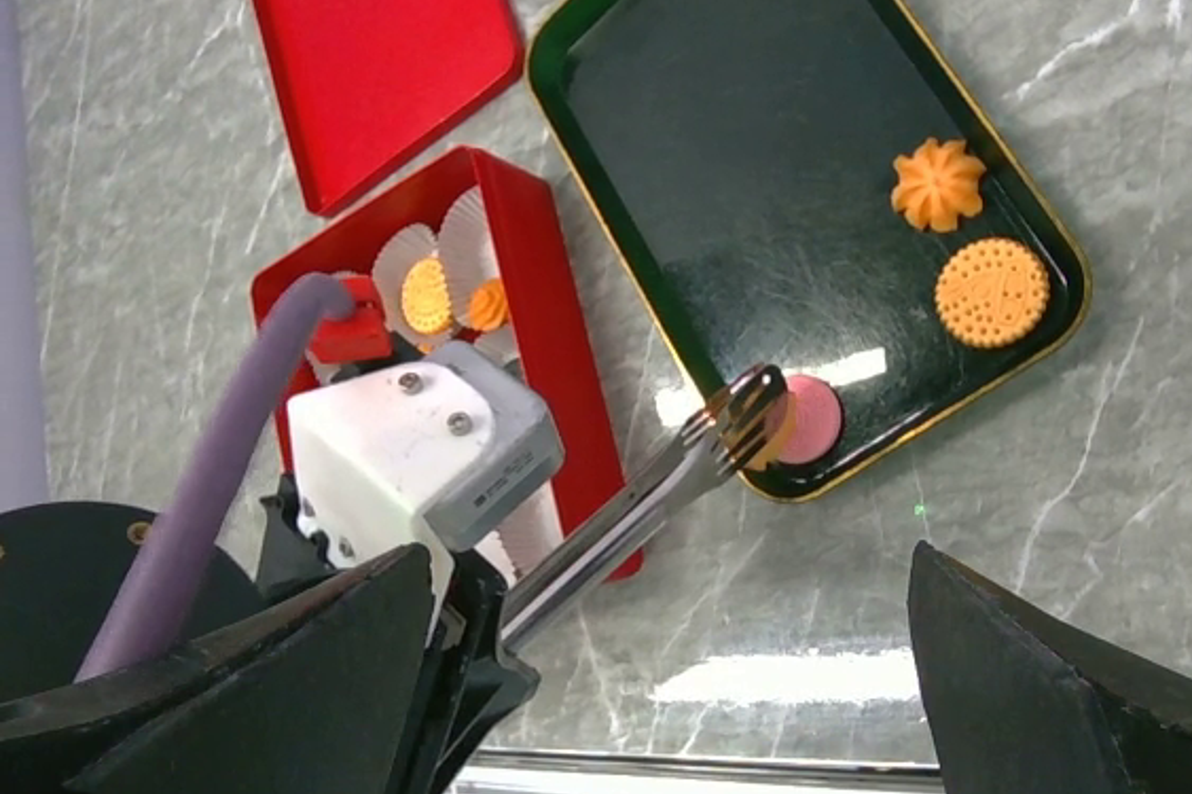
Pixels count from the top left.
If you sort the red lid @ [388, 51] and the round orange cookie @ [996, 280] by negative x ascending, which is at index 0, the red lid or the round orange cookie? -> the round orange cookie
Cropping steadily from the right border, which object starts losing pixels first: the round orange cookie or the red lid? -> the round orange cookie
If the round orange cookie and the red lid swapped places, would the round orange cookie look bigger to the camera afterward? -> no
